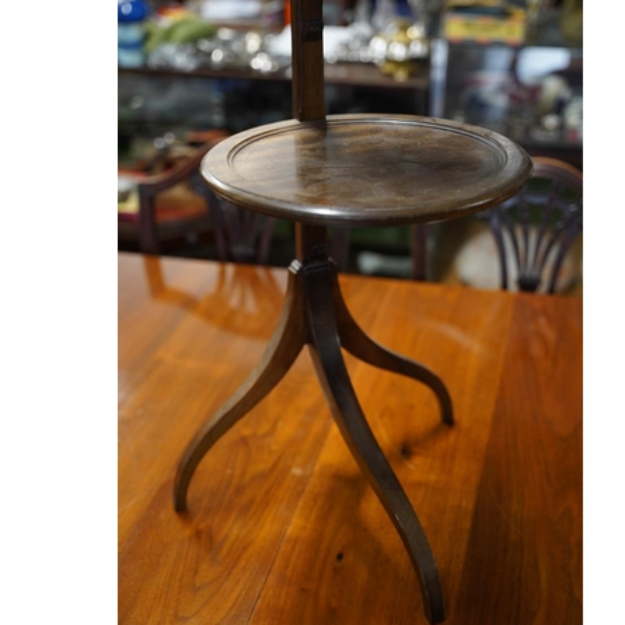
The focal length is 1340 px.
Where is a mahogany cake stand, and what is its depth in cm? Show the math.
Pixel: (313, 300)
Edges: (367, 115), (426, 615)
Size in pixels = √((426 - 367)² + (615 - 115)²) = 503 px
Physical size ≈ 36.0 cm
Distance from the camera = focal length × physical size / size in pixels = 1340 × 36.0 / 503 = 95.9 cm
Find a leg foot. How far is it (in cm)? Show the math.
Pixel: (366, 437)
Edges: (307, 275), (442, 620)
Size in pixels = √((442 - 307)² + (620 - 275)²) = 370 px
Physical size ≈ 27.4 cm
Distance from the camera = focal length × physical size / size in pixels = 1340 × 27.4 / 370 = 99.2 cm
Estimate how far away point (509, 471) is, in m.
1.065
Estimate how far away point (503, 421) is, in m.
1.114
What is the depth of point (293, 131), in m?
1.000
